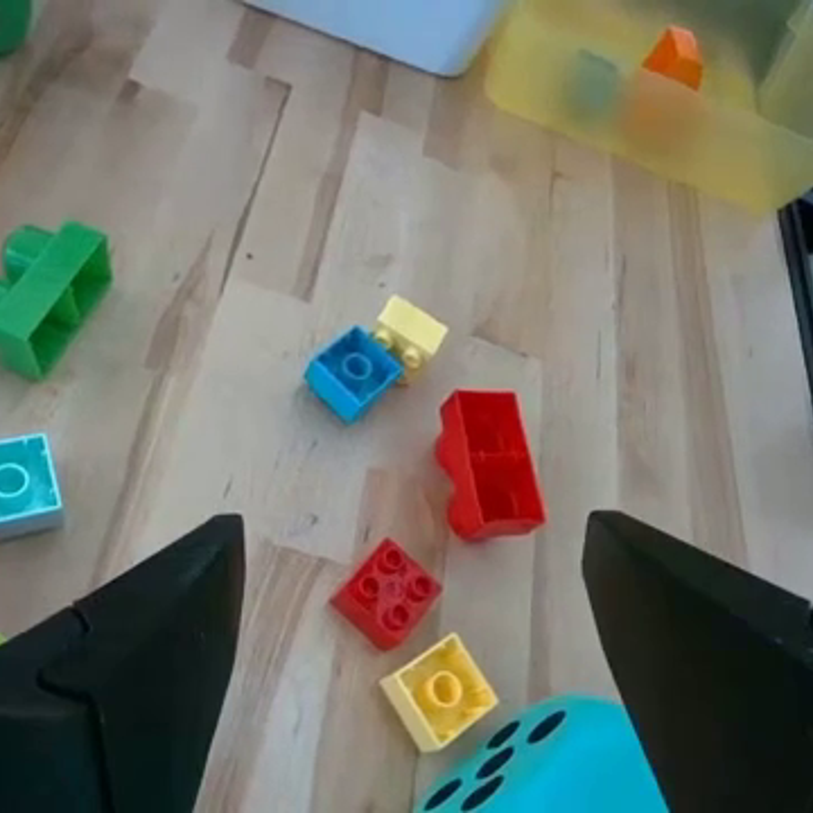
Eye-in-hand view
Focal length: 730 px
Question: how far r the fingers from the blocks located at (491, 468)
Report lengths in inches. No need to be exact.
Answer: 8

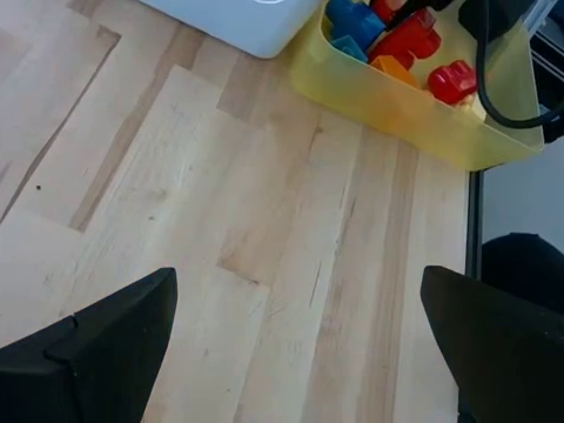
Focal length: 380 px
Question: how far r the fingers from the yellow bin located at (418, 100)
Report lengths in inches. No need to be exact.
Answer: 11

